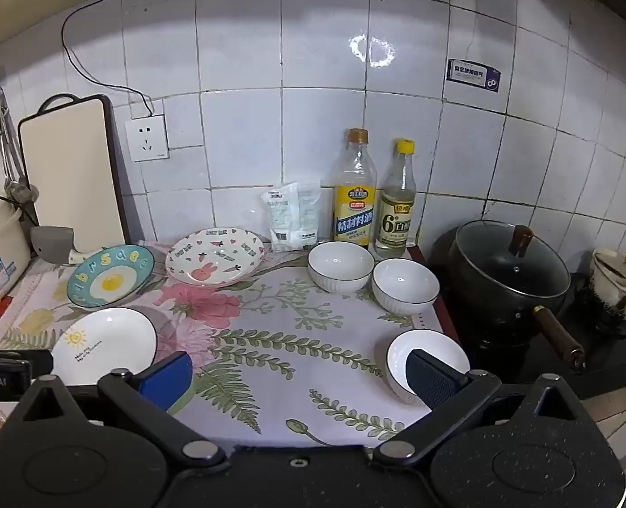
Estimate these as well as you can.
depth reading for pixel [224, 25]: 471 millimetres
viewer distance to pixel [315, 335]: 515 millimetres
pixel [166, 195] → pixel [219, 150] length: 163 millimetres
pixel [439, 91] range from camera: 547 millimetres
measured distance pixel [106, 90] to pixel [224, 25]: 270 millimetres
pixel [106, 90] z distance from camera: 511 millimetres
